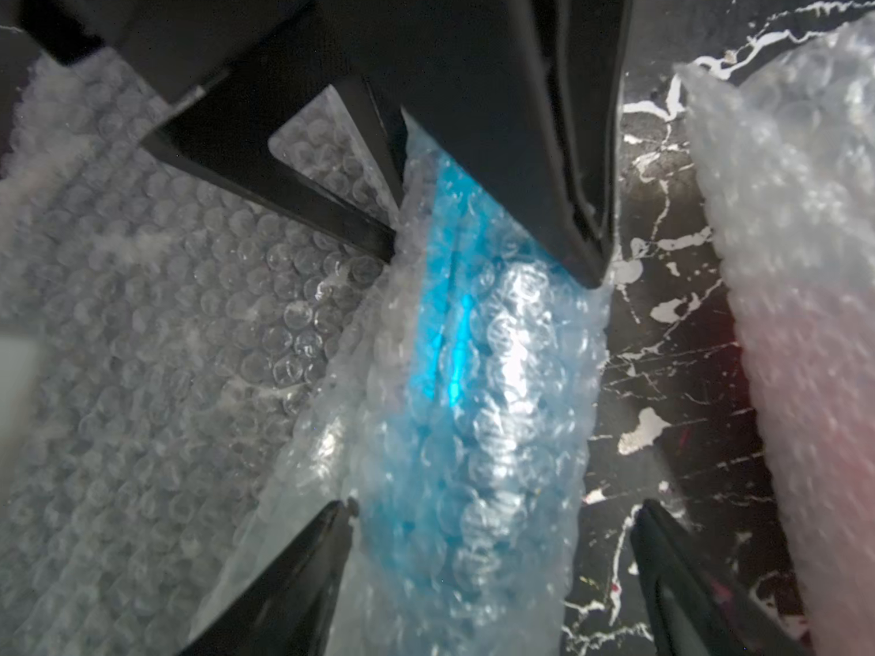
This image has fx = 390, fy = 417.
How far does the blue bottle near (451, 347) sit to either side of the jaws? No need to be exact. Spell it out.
One centimetre left.
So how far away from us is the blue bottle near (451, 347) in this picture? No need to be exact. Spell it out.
Nine centimetres.
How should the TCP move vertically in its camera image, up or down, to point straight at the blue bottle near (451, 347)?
Up.
